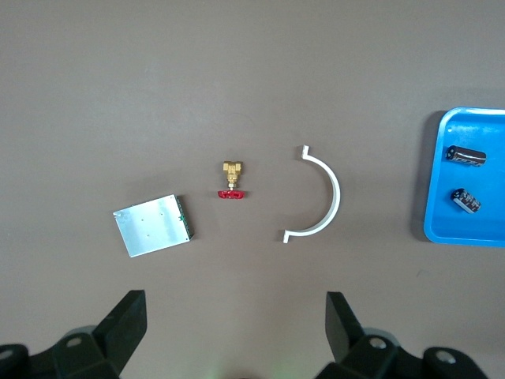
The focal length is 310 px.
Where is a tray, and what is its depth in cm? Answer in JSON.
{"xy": [470, 128], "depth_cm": 59.0}
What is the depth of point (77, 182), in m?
0.632
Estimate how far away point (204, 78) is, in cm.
59.3
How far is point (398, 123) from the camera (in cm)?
59.8
